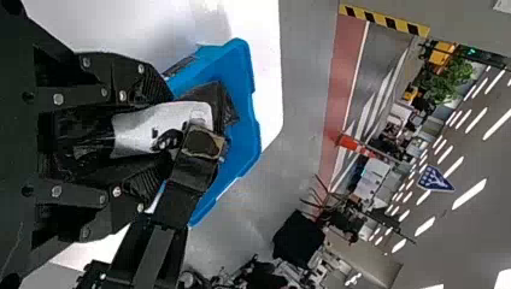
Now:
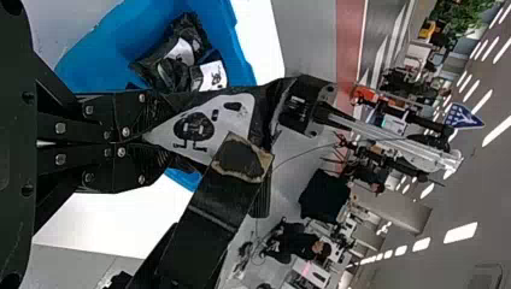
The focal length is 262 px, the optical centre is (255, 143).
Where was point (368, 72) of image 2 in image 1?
[354, 124]
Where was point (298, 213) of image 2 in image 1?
[270, 253]
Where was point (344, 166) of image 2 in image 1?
[321, 211]
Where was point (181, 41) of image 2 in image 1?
[208, 102]
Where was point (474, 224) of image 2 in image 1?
[440, 285]
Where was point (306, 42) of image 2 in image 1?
[301, 90]
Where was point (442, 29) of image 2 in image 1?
[423, 95]
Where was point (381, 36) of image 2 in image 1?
[369, 93]
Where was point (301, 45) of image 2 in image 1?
[296, 92]
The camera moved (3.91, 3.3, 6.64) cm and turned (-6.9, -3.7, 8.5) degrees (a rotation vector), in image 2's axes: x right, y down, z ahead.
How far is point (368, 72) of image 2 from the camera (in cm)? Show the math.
Same point in image 1: (354, 124)
Lens distortion: small
Without the rotation = (354, 124) rotated by (6.9, 3.7, -8.5) degrees = (369, 74)
Parallax in y = 74 - 72 = 2 px, too small to triangulate
Depth ~ 489.5 cm
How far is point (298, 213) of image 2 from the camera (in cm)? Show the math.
Same point in image 1: (270, 253)
Lens distortion: small
Without the rotation = (270, 253) rotated by (6.9, 3.7, -8.5) degrees = (299, 214)
Parallax in x = 299 - 298 = 1 px, too small to triangulate
Depth ~ 500.7 cm
